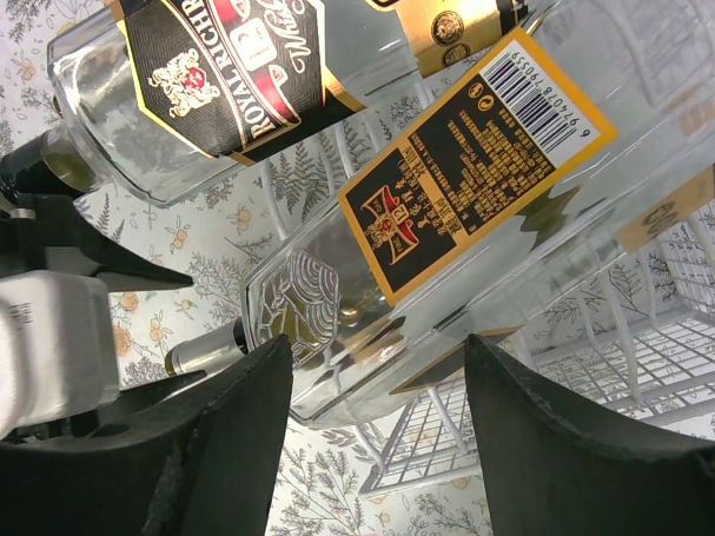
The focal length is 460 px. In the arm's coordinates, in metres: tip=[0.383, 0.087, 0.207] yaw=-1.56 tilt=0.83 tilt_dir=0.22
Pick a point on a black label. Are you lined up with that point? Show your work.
Black label: pixel (231, 75)
Spot straight below the gripper: (376, 347)
Error right in the image ≈ -0.047 m
Error up in the image ≈ 0.089 m
Image right, in the arm's axes = (cos(yaw), sin(yaw)) = (cos(-1.56), sin(-1.56)) = (0.011, -1.000)
Image up, in the arm's axes = (-sin(yaw), cos(yaw)) = (1.000, 0.011)
Move = error right × image right + error up × image up = -0.047 × (0.011, -1.000) + 0.089 × (1.000, 0.011) = (0.088, 0.048) m
Goal = tip + move = (0.383, 0.087) + (0.088, 0.048) = (0.471, 0.135) m
Distance to move = √(0.088² + 0.048²) = 0.100 m
Lined up (within 0.02 m)? 0.100 ≥ 0.02, so no
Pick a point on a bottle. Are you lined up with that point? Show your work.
Bottle: pixel (372, 291)
Spot straight below the gripper: (376, 347)
Error right in the image ≈ 0.001 m
Error up in the image ≈ 0.019 m
Image right, in the arm's axes = (cos(yaw), sin(yaw)) = (cos(-1.56), sin(-1.56)) = (0.011, -1.000)
Image up, in the arm's axes = (-sin(yaw), cos(yaw)) = (1.000, 0.011)
Move = error right × image right + error up × image up = 0.001 × (0.011, -1.000) + 0.019 × (1.000, 0.011) = (0.019, -0.001) m
Goal = tip + move = (0.383, 0.087) + (0.019, -0.001) = (0.402, 0.086) m
Distance to move = √(0.019² + (-0.001)²) = 0.019 m
Lined up (within 0.02 m)? 0.019 < 0.02, so yes
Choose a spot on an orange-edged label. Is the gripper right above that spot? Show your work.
Orange-edged label: pixel (514, 126)
Spot straight below the gripper: (376, 347)
Error right in the image ≈ 0.042 m
Error up in the image ≈ 0.064 m
Image right, in the arm's axes = (cos(yaw), sin(yaw)) = (cos(-1.56), sin(-1.56)) = (0.011, -1.000)
Image up, in the arm's axes = (-sin(yaw), cos(yaw)) = (1.000, 0.011)
Move = error right × image right + error up × image up = 0.042 × (0.011, -1.000) + 0.064 × (1.000, 0.011) = (0.064, -0.041) m
Goal = tip + move = (0.383, 0.087) + (0.064, -0.041) = (0.447, 0.046) m
Distance to move = √(0.064² + (-0.041)²) = 0.076 m
Lined up (within 0.02 m)? 0.076 ≥ 0.02, so no
